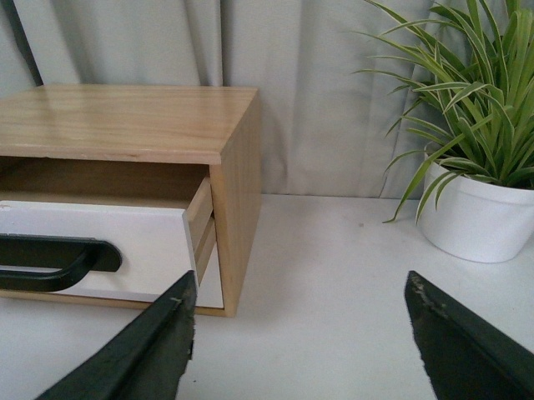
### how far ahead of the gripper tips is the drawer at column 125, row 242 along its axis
11.8 centimeters

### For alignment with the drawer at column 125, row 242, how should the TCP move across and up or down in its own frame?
11.1 centimeters left, then 7.5 centimeters down

